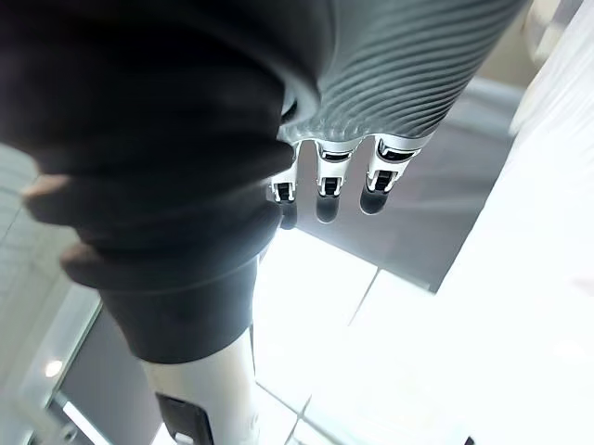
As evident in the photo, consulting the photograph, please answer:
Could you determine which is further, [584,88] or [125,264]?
[584,88]

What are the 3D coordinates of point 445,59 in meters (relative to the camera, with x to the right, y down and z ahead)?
(0.039, -0.044, 0.071)

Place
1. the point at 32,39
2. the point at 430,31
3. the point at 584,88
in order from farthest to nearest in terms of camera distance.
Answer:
1. the point at 584,88
2. the point at 430,31
3. the point at 32,39

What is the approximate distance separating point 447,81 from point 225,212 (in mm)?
72

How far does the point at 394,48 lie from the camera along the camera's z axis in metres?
0.067

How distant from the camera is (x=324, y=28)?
56mm

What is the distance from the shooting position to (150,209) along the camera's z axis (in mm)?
52

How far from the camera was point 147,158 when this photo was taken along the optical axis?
0.050 meters

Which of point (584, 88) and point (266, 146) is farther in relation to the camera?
point (584, 88)

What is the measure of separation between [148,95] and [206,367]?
0.201ft

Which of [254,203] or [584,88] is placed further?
[584,88]

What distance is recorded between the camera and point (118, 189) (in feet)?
0.164

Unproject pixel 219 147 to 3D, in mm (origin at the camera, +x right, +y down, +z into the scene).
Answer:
(-14, -17, 54)

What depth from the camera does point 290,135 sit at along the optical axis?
0.320ft

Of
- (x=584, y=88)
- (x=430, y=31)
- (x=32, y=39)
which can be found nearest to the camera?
(x=32, y=39)

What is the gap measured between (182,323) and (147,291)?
0.011 metres

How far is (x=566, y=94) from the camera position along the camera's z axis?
0.516 meters

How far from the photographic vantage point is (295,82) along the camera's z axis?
0.210 feet

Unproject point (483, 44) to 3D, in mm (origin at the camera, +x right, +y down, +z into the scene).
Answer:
(48, -48, 70)

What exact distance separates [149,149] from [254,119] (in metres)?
0.022

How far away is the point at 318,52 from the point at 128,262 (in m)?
0.060

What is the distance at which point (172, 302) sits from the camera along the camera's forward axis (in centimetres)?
6.2

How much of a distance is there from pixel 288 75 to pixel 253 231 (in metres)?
0.035
